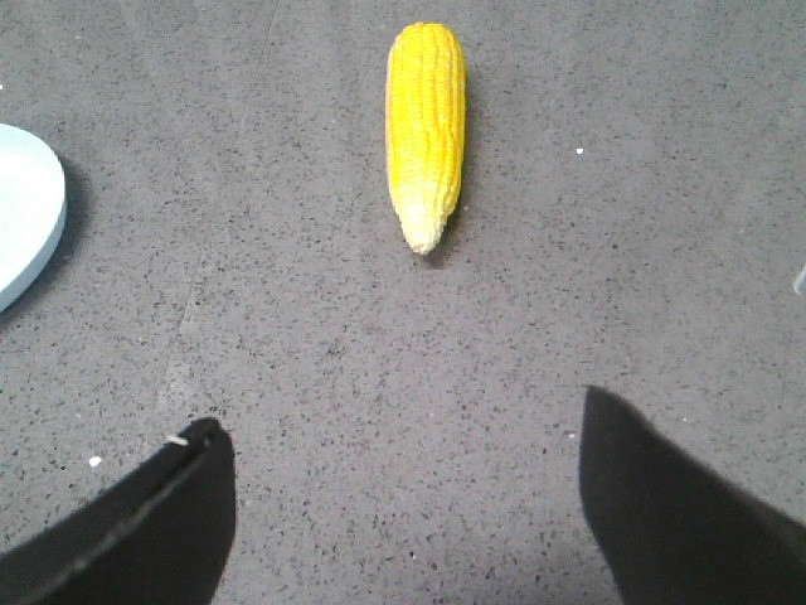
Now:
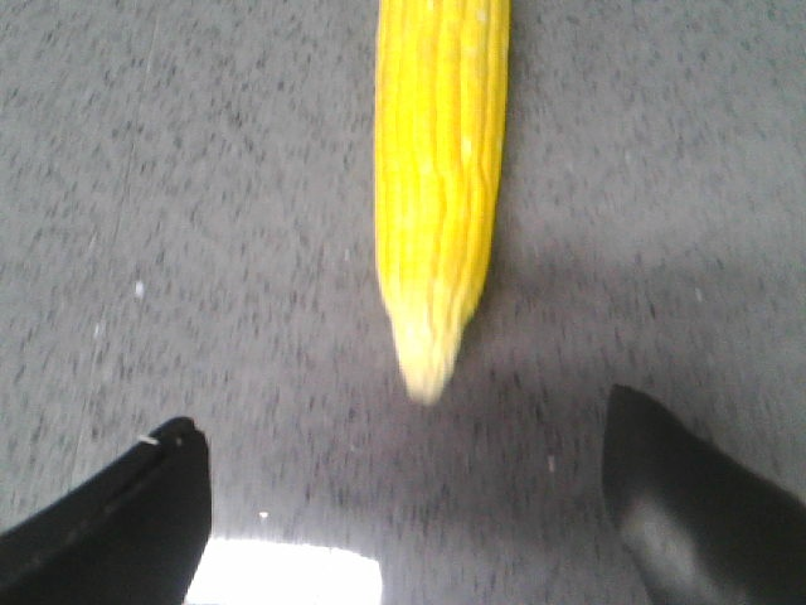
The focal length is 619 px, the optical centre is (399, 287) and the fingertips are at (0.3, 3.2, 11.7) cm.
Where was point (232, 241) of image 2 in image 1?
[293, 201]
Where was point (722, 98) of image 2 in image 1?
[604, 123]
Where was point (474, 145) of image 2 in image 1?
[446, 119]
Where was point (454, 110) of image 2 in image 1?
[433, 102]
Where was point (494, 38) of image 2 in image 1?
[455, 77]
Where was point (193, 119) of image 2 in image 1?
[270, 145]
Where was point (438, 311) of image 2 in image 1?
[428, 199]
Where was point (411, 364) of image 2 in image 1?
[412, 230]
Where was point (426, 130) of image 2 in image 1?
[417, 111]
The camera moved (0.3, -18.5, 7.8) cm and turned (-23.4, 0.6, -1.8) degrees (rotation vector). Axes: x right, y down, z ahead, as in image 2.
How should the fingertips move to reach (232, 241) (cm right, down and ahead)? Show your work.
Match in image 1: (293, 201)
Lens distortion: small
Without the rotation = (293, 201) rotated by (23.4, -0.6, 1.8) degrees = (276, -94)
Shift in y = -94 − 241 = -335 px
Pixels from centre = -94 − 287 = -381 px
Depth = (focal length × move down − pixels from centre × move ahead) / shift = (619 × (-18.5) − (-381) × 7.8) / (-335) = (-11451.5 − (-2971.8)) / (-335) = -8479.7 / (-335) = 25.3 cm
Right of the camera = (x − centre x) × depth / focal length = (232 − 399) × 25.3 / 619 = -6.8 cm
Down from the camera = (y − centre y) × depth / focal length = (241 − 287) × 25.3 / 619 = -1.9 cm
Offset = (right, down, depth) − fingertips = (-6.8, -1.9, 25.3) − (0.3, 3.2, 11.7) = (-7.1, -5.1, 13.6) cm
Would closing now pinch that exact spot? no
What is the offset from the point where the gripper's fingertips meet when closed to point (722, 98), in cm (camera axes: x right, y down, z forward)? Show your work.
Match in image 1: (604, 123)
Lens distortion: small
Without the rotation = (604, 123) rotated by (23.4, -0.6, 1.8) degrees = (653, -190)
Shift in y = -190 − 98 = -288 px
Pixels from centre = -190 − 287 = -477 px
Depth = (focal length × move down − pixels from centre × move ahead) / shift = (619 × (-18.5) − (-477) × 7.8) / (-288) = (-11451.5 − (-3720.6)) / (-288) = -7730.9 / (-288) = 26.8 cm
Right of the camera ≈ 13.8 cm
Down from the camera ≈ -8.0 cm
Offset = (right, down, depth) − fingertips = (13.8, -8.0, 26.8) − (0.3, 3.2, 11.7) = (13.5, -11.2, 15.1) cm
Would closing now pinch that exact spot? no
